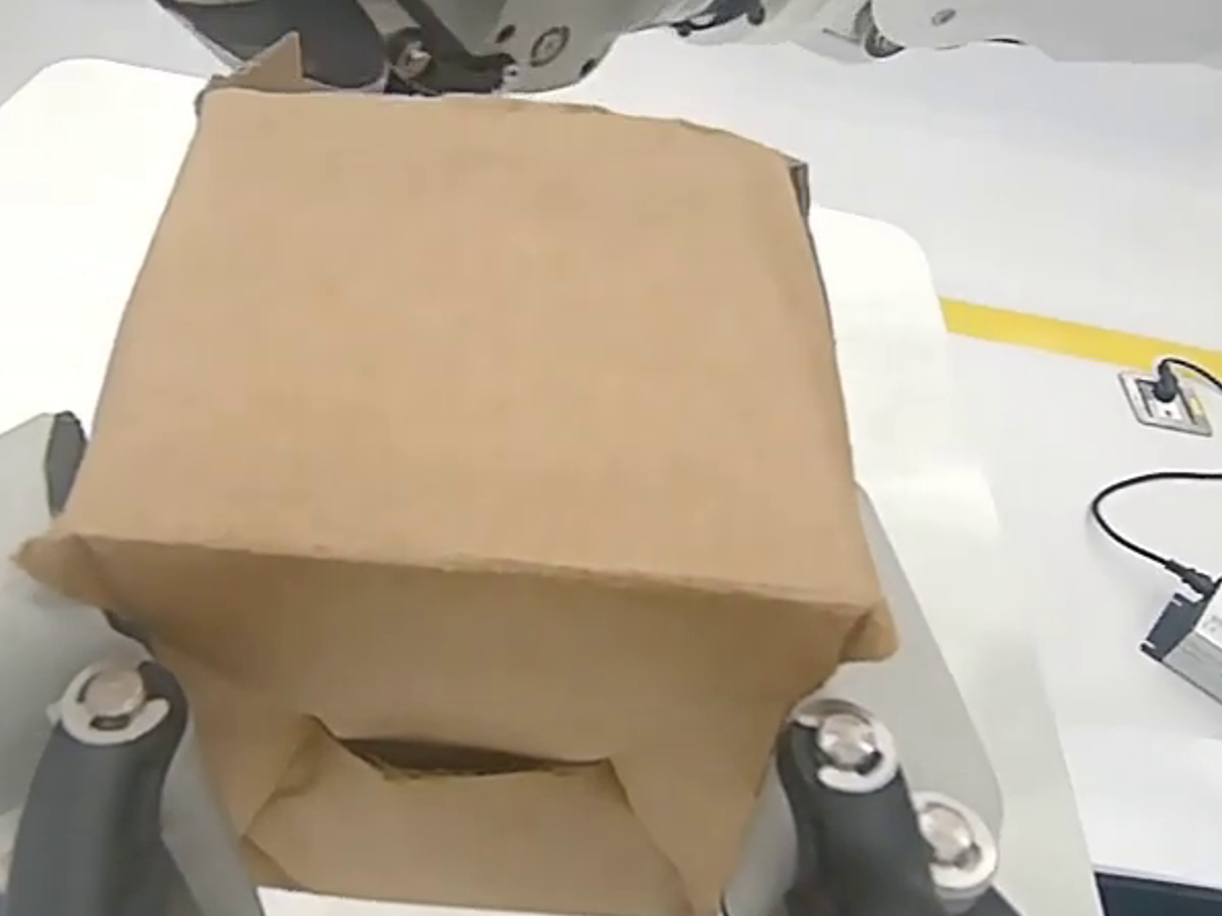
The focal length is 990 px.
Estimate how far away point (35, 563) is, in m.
0.092
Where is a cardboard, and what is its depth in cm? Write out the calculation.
Pixel: (471, 495)
Endpoints: (91, 442), (874, 565)
Apparent size = √((874 − 91)² + (565 − 442)²) = 793 px
Real size ≈ 7.2 cm
Depth = focal length × real size / apparent size = 990 × 7.2 / 793 = 9.0 cm
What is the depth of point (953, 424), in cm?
50.7
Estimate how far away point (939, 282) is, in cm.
174.3
